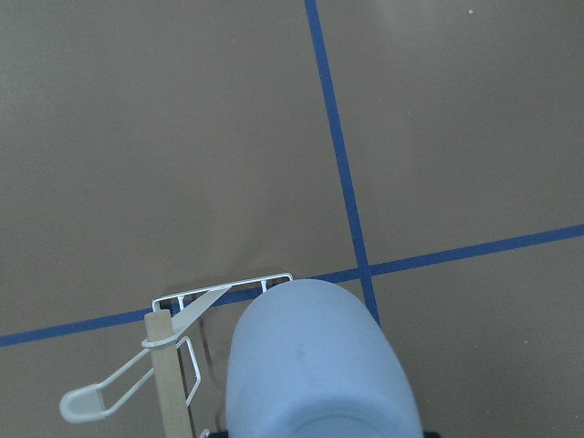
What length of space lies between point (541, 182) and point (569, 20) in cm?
14.8

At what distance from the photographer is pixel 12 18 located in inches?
16.16

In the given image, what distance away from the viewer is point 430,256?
15.43 inches

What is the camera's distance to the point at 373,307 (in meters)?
0.397

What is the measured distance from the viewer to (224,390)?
40.2 centimetres

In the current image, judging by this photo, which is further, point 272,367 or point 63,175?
point 63,175

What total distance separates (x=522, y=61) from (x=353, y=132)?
16.5 centimetres

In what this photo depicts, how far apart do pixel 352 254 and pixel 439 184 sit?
4.02 inches

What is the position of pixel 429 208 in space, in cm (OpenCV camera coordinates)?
(12.7, -1.1, 39.1)

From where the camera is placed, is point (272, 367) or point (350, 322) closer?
point (272, 367)

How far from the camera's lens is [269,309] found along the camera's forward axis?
185 millimetres

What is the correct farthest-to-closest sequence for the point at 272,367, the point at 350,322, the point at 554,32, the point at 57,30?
1. the point at 57,30
2. the point at 554,32
3. the point at 350,322
4. the point at 272,367

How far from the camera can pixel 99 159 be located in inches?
16.07

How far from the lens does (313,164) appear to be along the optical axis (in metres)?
0.396

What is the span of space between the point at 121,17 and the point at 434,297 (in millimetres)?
397

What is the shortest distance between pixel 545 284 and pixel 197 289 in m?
0.322

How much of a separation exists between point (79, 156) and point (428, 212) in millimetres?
336

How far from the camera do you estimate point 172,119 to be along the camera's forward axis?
403mm

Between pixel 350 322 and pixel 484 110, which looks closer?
pixel 350 322

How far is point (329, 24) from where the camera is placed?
1.289 ft

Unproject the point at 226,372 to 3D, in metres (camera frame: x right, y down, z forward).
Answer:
(-0.062, 0.145, 0.403)

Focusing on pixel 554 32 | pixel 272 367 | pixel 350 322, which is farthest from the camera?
pixel 554 32

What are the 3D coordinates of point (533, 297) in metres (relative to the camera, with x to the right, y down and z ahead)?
(0.221, 0.070, 0.387)
